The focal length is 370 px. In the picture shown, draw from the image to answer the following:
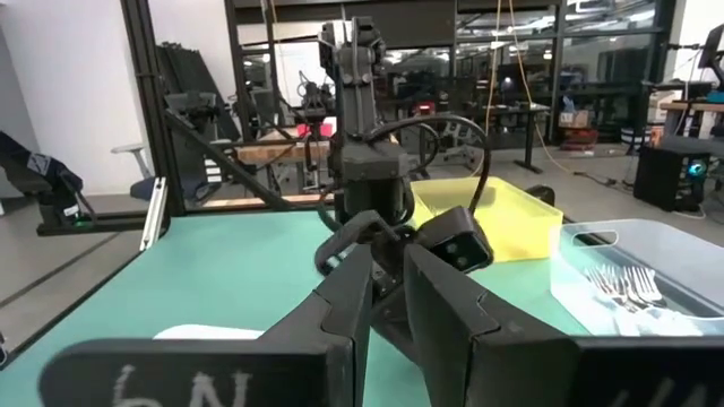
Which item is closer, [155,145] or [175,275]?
[175,275]

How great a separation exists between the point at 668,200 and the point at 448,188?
326.3cm

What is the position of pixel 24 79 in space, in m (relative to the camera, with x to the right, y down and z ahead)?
(-3.241, -1.174, 3.517)

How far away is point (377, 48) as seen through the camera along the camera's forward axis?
47.3 cm

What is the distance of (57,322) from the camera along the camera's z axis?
0.446 metres

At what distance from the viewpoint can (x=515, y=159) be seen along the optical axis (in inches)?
195.90

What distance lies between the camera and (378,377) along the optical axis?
32.7cm

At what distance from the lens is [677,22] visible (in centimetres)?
410.9

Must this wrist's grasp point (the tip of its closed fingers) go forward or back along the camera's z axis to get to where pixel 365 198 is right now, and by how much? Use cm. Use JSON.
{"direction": "forward", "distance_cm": 21.5}

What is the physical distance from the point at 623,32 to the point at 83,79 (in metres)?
6.112

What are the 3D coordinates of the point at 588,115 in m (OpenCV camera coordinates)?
(2.978, -1.118, 4.764)

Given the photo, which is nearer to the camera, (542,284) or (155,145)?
(542,284)

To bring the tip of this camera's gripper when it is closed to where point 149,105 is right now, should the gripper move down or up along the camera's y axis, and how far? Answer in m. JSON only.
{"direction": "up", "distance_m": 0.198}

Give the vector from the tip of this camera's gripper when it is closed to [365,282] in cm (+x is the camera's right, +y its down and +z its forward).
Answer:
(-0.9, -0.1, -2.9)

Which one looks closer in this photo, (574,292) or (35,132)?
(574,292)

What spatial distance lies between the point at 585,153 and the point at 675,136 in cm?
185.3

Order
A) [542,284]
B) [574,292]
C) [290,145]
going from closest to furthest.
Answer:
[574,292] → [542,284] → [290,145]

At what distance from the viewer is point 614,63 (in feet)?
15.091

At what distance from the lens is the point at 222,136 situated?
279.1 centimetres

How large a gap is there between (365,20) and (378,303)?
14.93 inches

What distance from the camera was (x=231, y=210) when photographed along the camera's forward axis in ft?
2.727

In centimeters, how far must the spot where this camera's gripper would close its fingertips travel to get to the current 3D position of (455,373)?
4.2

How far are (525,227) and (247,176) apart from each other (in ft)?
1.763

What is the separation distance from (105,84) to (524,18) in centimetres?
469.9

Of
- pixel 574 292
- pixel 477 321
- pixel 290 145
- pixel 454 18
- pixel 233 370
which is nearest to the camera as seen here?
pixel 233 370

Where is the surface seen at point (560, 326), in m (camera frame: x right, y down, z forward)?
(0.210, 0.131, 0.384)

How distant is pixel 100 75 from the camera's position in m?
3.538
